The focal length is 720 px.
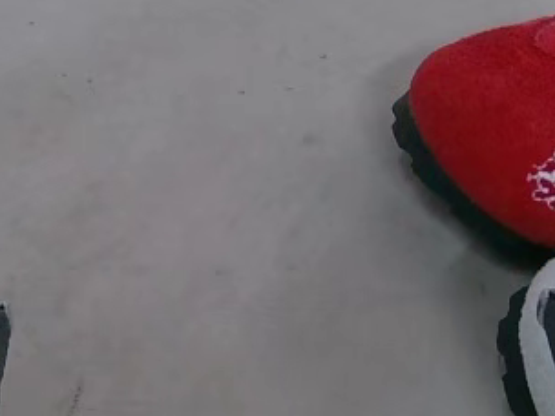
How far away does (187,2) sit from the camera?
23.4 centimetres

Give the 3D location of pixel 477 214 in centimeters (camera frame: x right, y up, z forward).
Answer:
(5.4, -0.2, 20.1)

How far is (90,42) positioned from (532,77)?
0.12m

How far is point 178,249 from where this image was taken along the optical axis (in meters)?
0.18

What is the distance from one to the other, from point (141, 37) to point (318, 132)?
0.06 meters

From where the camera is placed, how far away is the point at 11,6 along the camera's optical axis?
21.9 centimetres

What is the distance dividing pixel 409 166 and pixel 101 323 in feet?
0.32

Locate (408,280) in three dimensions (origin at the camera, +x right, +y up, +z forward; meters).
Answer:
(0.033, -0.018, 0.186)

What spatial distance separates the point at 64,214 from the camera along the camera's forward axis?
0.18 meters

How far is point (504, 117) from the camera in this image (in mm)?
181

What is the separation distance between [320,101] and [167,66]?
4.7 cm

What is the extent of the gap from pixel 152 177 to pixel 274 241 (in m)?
0.04

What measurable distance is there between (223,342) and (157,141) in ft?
0.20

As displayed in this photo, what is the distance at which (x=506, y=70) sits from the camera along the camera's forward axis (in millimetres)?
189

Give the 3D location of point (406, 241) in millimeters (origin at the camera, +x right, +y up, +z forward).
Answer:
(33, -9, 193)

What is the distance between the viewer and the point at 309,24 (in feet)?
0.78

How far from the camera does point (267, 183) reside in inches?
7.70

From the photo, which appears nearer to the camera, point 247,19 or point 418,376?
point 418,376

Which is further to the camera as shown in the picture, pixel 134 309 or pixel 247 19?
pixel 247 19

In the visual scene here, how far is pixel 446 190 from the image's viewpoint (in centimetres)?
20.1
